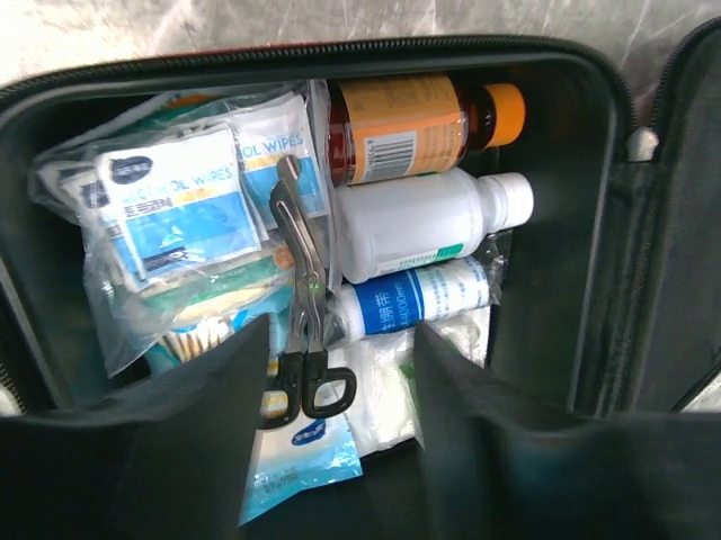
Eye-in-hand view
### If you cropped inward from the left edge of this photo, which would be cut off first, the white bottle at (411, 222) or the medicine kit?
the medicine kit

### Which way must the camera pan, right or left, for the medicine kit to arrive at the middle of the frame?
left

